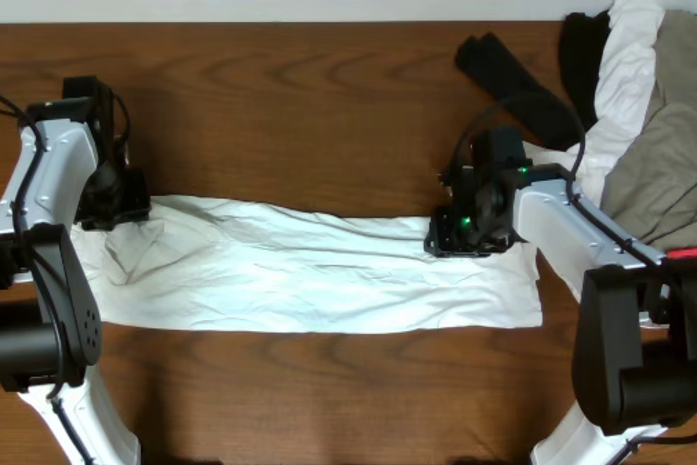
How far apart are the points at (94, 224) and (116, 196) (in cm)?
6.5
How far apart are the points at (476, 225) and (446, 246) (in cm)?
5.2
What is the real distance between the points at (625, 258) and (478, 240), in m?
0.297
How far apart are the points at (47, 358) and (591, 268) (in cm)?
44.8
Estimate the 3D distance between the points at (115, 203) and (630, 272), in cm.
58.6
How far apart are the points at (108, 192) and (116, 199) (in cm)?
2.5
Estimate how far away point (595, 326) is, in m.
0.482
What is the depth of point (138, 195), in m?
0.823
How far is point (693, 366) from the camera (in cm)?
47.9
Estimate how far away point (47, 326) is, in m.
0.509
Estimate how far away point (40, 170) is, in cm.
57.1
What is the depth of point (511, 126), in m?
0.745
